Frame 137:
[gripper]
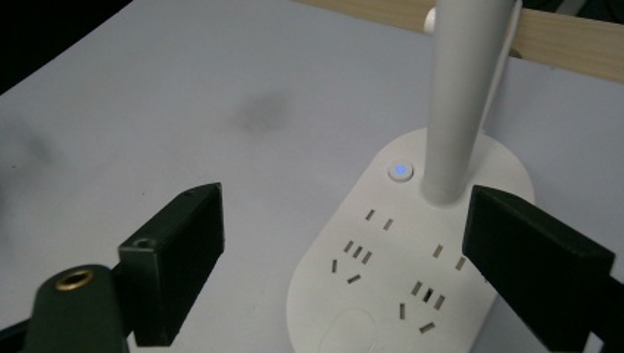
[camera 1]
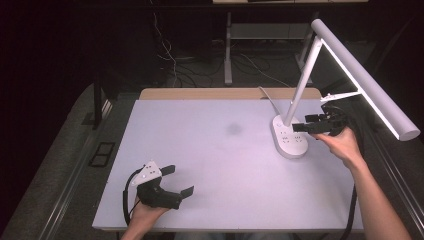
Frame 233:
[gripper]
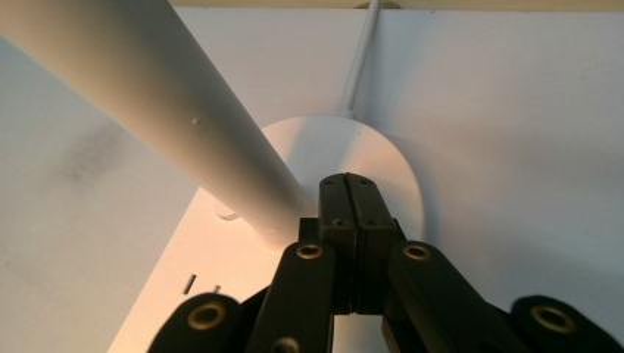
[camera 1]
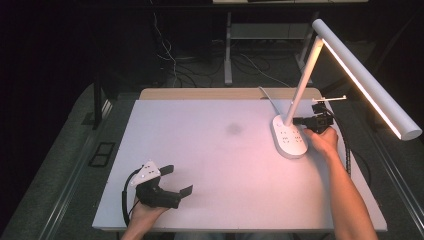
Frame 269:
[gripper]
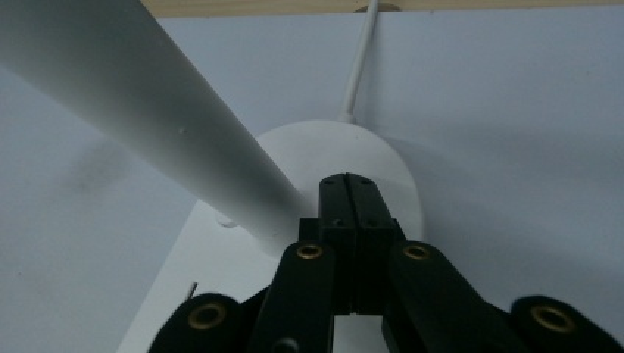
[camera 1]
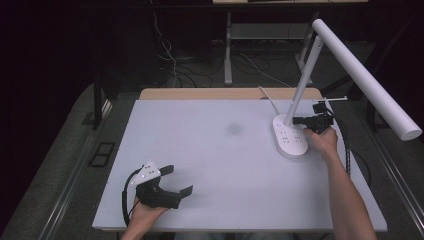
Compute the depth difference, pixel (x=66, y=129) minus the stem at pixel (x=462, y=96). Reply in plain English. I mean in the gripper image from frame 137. Close to 272mm.
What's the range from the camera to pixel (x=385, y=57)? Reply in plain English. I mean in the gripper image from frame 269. Close to 182mm.
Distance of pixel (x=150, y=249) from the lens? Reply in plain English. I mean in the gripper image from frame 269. Maybe 180mm.
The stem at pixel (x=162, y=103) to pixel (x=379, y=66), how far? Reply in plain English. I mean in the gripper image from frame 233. They're about 150mm apart.
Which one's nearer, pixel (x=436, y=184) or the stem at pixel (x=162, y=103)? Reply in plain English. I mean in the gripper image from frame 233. Pretty sure it's the stem at pixel (x=162, y=103).
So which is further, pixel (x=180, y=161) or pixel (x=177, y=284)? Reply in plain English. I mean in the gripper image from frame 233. Pixel (x=177, y=284) is the more distant one.
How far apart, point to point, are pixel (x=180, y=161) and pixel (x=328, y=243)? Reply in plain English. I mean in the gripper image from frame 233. Around 38mm, point to point.
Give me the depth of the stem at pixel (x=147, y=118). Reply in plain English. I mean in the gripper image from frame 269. It's roughly 57mm from the lens.
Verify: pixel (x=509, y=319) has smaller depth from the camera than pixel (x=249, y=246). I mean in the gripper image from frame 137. Yes.
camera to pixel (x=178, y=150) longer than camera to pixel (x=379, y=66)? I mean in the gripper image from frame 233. No.
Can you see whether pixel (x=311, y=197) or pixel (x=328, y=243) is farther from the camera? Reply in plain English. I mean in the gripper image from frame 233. I think pixel (x=311, y=197).
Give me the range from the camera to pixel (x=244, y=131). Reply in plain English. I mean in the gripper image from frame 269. Roughly 80mm from the viewpoint.
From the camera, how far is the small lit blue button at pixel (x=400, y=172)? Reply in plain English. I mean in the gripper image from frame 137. Estimated at 204mm.
